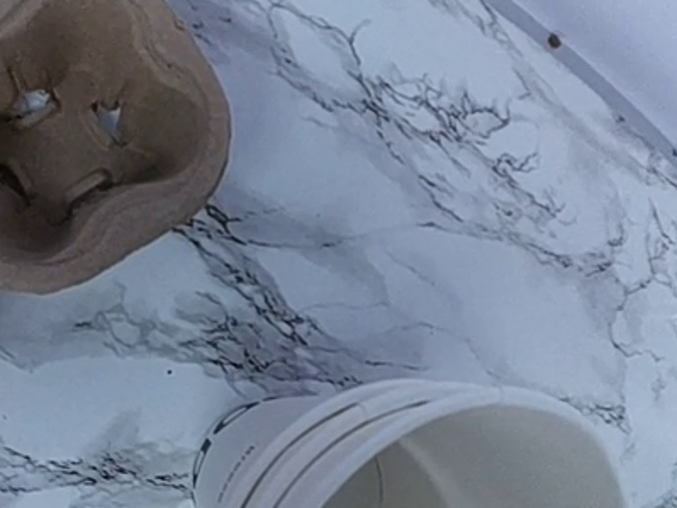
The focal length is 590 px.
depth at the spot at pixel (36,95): 20.5 centimeters
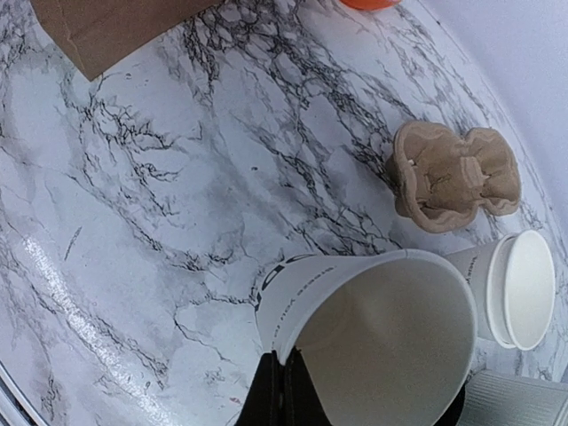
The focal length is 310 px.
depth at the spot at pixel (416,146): 27.1 centimeters
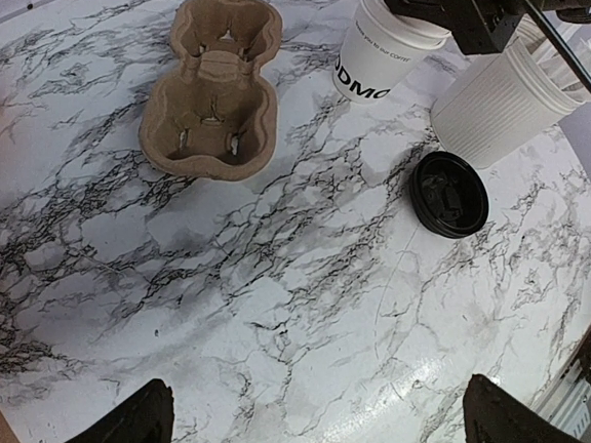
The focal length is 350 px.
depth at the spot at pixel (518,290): 33.1 centimeters
